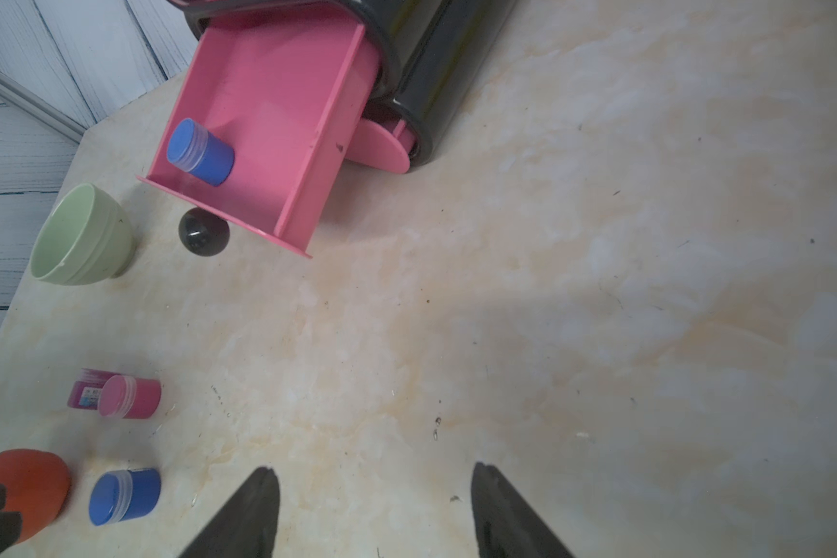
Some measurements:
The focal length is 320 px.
Give the two-axis move, ignoring depth, that centers the gripper on the blue can at pixel (126, 490). Answer in centimeters. Roughly is fine. Don't use digits.
nineteen centimetres left / fifteen centimetres down

Does the TCP fall short of the blue can at pixel (126, 490) after 11 centimetres along its heading?
no

